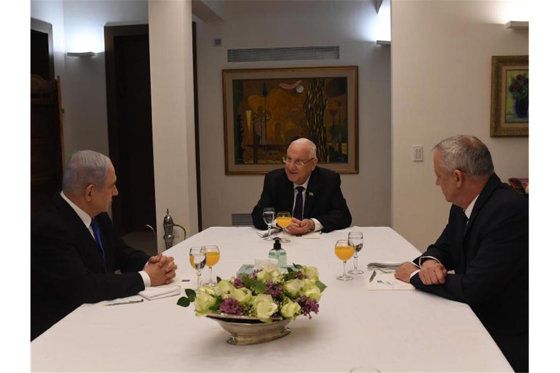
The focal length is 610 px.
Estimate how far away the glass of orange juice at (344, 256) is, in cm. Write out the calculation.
Edges: (344, 239), (344, 280)
Actual size ≈ 17.5 cm
Size in pixels = 280 - 239 = 41 px
Depth = focal length × actual size / size in pixels = 610 × 17.5 / 41 = 260.4 cm
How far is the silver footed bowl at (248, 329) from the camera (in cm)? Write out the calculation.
Edges: (206, 317), (289, 323)
Actual size ≈ 24.0 cm
Size in pixels = √((289 - 206)² + (323 - 317)²) = 83 px
Depth = focal length × actual size / size in pixels = 610 × 24.0 / 83 = 176.4 cm
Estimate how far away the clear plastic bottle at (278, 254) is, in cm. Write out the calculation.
Edges: (273, 239), (285, 266)
Actual size ≈ 13.8 cm
Size in pixels = √((285 - 273)² + (266 - 239)²) = 30 px
Depth = focal length × actual size / size in pixels = 610 × 13.8 / 30 = 280.6 cm
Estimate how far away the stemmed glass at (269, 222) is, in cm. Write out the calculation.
Edges: (268, 207), (268, 240)
Actual size ≈ 18.9 cm
Size in pixels = 240 - 207 = 33 px
Depth = focal length × actual size / size in pixels = 610 × 18.9 / 33 = 349.4 cm
